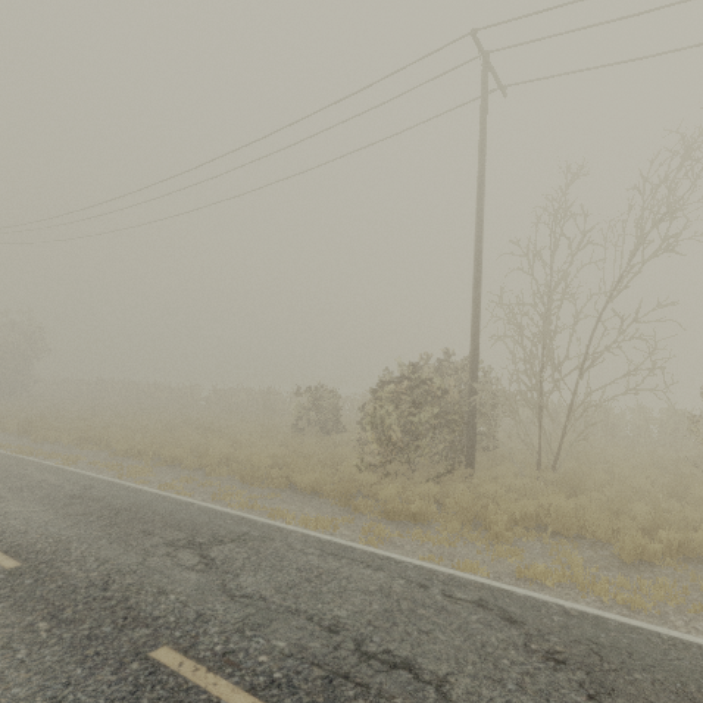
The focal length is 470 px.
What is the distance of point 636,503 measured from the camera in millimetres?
9517

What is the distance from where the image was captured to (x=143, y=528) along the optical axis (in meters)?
8.56

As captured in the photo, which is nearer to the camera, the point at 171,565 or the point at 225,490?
the point at 171,565

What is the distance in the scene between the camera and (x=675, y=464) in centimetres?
1340

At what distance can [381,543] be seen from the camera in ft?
26.5

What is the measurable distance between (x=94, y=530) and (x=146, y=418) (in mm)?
16867

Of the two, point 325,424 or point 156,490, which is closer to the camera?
point 156,490

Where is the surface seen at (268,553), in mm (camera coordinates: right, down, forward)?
(-1267, 3204, 7381)

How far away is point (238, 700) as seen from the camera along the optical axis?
4053 mm

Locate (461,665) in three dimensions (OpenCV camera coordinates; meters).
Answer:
(1.09, 3.12, 4.42)

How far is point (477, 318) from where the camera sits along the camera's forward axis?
43.0ft

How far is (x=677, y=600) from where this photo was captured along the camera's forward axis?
19.3 ft

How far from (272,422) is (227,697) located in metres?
19.1

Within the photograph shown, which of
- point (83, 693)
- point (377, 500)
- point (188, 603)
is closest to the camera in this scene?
point (83, 693)

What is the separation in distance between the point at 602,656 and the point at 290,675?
318 cm

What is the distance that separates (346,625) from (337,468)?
868 centimetres

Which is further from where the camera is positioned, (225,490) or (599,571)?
(225,490)

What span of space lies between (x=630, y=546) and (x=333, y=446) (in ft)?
36.8

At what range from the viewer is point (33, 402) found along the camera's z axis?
3414 cm

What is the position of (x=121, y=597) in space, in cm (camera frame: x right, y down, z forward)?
(-282, 308, 598)

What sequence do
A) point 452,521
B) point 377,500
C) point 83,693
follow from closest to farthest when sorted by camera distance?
point 83,693
point 452,521
point 377,500

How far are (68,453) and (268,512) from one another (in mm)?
10328
